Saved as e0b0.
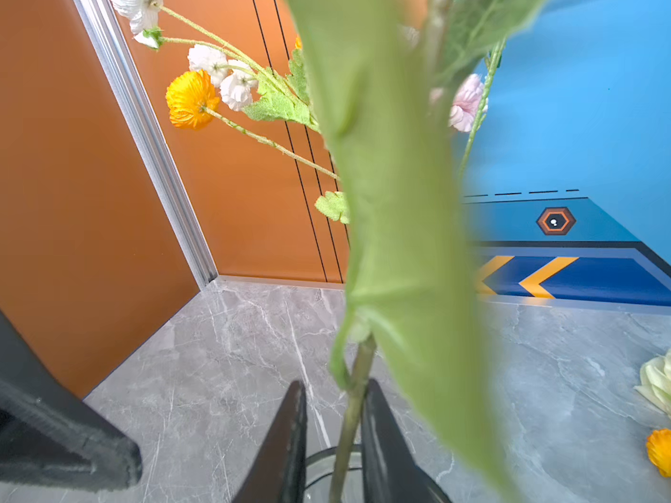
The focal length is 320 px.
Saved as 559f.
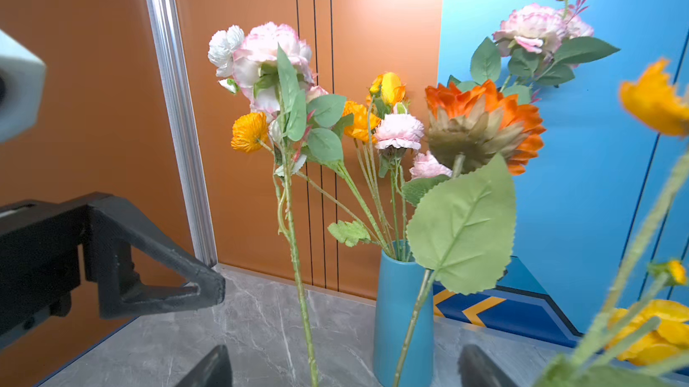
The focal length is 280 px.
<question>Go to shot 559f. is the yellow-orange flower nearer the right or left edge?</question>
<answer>right</answer>
